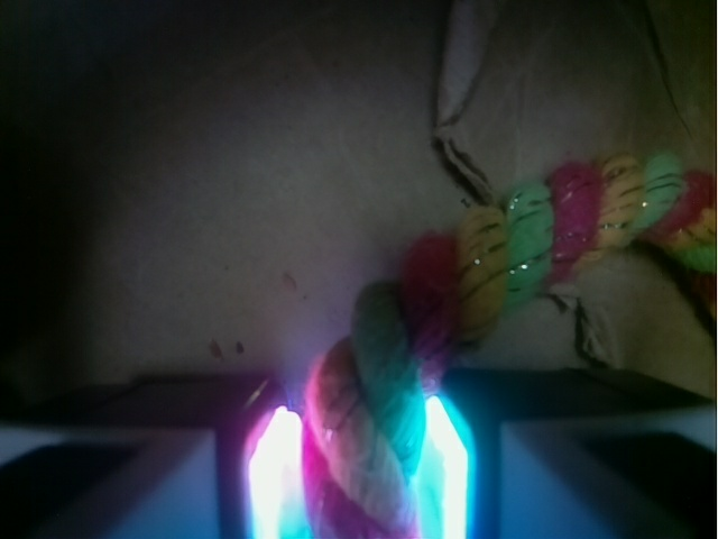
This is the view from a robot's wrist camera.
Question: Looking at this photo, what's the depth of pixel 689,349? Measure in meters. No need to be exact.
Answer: Its depth is about 0.08 m.

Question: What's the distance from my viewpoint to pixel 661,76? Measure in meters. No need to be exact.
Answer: The depth is 0.07 m.

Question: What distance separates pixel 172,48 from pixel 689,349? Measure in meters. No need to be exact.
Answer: Close to 0.12 m.

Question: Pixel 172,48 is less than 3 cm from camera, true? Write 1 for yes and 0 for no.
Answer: 0

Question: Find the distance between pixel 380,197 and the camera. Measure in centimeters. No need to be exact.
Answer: Depth: 7 cm.

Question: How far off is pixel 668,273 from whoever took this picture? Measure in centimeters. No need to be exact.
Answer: Depth: 8 cm.

